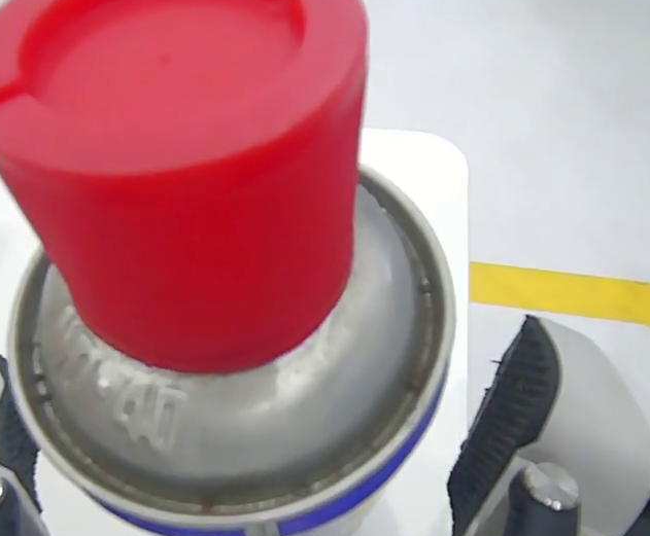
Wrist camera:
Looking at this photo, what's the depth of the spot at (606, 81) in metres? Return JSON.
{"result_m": 1.45}
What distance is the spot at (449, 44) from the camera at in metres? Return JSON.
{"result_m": 1.57}
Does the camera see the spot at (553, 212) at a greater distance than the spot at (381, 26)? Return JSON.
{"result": false}
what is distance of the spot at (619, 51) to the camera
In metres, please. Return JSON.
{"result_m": 1.53}
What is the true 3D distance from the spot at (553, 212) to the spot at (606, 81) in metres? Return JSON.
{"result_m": 0.54}
